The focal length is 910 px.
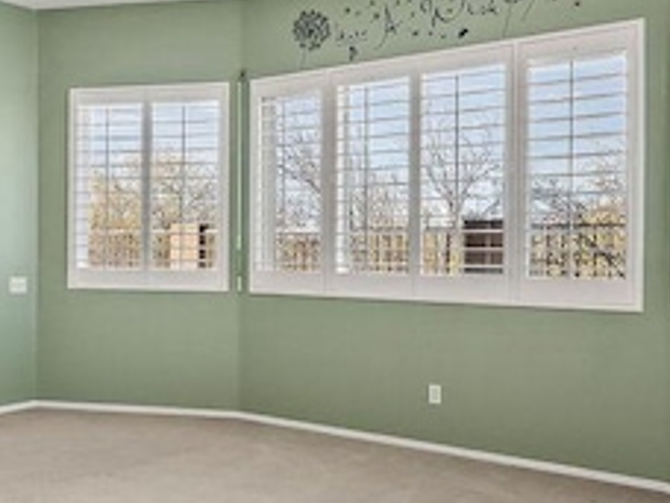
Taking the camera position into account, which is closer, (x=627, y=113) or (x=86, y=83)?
(x=627, y=113)

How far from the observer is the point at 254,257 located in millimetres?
6501

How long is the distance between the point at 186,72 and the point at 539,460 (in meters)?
3.48

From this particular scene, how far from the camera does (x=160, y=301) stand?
6583 mm

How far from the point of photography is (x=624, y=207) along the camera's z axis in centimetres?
538

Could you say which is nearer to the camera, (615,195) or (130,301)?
(615,195)

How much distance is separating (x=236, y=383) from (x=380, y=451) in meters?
1.34

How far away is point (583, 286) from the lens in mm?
5475

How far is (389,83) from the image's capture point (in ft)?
20.0

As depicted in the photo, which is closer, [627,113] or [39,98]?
[627,113]

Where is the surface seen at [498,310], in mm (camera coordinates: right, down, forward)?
(891, 349, 5709)

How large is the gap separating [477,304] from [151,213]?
239 centimetres

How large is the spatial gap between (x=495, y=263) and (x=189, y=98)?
8.01 feet

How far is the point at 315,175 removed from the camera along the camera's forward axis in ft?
20.8

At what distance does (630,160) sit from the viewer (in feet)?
17.5

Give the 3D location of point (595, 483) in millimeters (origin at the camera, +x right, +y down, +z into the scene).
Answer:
(1304, 1232, 5254)

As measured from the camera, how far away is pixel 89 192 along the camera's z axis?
663cm

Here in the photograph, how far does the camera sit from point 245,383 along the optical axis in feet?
21.6

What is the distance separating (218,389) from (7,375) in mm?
1576

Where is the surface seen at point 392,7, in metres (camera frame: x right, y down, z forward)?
(0.31, -1.54, 6.08)

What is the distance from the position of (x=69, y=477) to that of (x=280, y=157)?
2.81 meters
